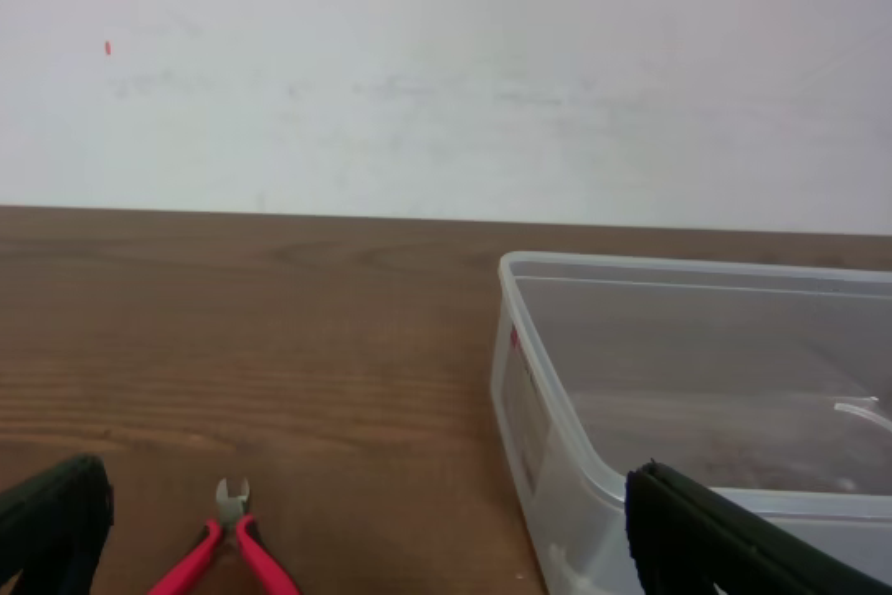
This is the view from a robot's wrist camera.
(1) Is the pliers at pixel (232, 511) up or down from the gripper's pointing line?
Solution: down
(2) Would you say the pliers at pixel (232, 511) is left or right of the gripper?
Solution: left
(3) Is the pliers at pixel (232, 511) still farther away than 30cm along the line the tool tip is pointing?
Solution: no
